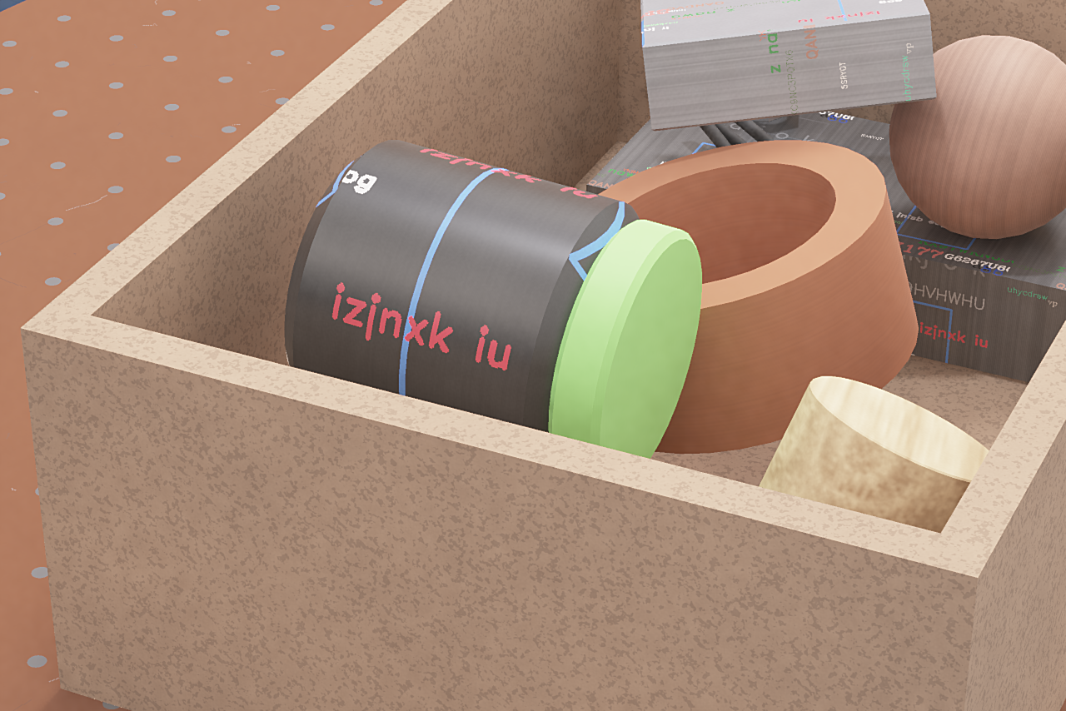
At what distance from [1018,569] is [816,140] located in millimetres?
335

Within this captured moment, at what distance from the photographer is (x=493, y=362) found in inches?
29.54

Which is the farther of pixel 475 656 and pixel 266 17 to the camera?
pixel 266 17

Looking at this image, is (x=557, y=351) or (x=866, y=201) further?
(x=866, y=201)

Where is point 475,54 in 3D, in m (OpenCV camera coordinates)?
(-0.019, -0.100, 0.943)

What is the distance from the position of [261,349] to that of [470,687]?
153mm

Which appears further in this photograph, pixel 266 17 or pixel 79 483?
pixel 266 17

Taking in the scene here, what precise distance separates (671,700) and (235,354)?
0.469 ft

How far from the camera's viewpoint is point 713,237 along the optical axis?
2.955 ft

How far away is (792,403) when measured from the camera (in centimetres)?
82.7

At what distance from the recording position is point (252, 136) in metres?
0.836

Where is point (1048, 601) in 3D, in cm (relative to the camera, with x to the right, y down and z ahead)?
(13.5, 6.4, 74.5)

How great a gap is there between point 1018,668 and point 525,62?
34.0 cm

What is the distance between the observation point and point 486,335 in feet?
2.461

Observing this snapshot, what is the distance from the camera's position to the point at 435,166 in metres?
0.780

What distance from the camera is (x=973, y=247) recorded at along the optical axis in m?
0.939

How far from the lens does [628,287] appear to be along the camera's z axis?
746 millimetres
